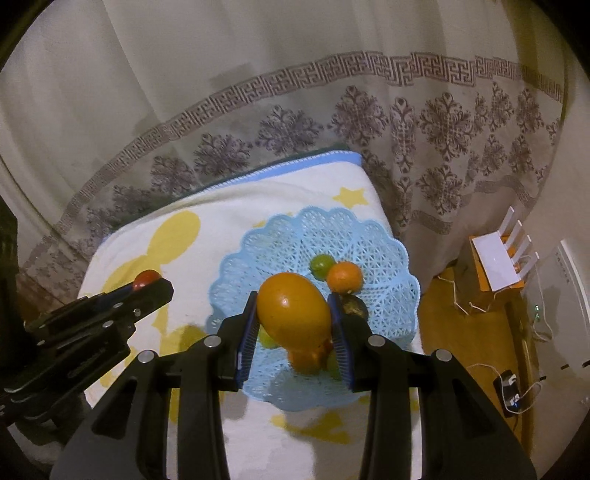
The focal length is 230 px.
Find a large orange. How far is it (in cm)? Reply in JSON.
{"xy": [294, 312], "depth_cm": 9.6}
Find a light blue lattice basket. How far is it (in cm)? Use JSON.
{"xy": [285, 245], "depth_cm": 28.3}
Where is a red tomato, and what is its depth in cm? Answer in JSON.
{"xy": [146, 277], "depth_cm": 14.3}
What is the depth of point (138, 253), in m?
0.429
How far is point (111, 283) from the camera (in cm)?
39.9
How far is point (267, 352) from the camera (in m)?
0.225
